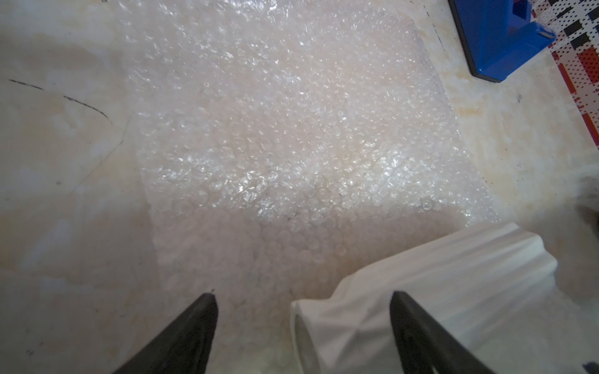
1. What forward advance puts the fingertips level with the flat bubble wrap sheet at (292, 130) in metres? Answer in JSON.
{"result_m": 0.104}
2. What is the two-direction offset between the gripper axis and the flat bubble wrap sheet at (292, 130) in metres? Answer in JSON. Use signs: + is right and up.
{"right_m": -0.008, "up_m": 0.049}
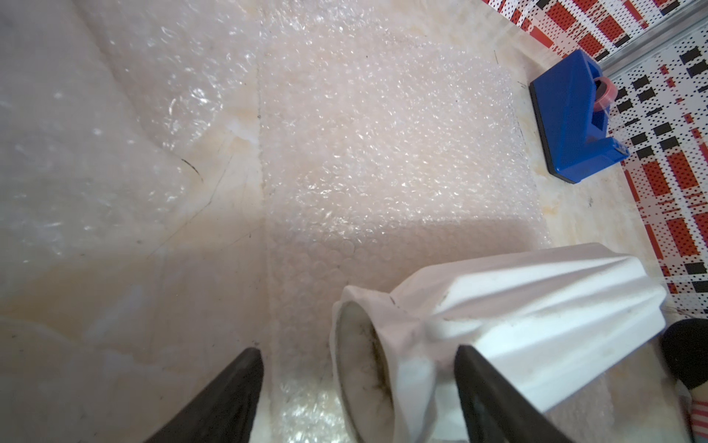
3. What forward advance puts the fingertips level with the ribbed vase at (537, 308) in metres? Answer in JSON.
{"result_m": 0.029}
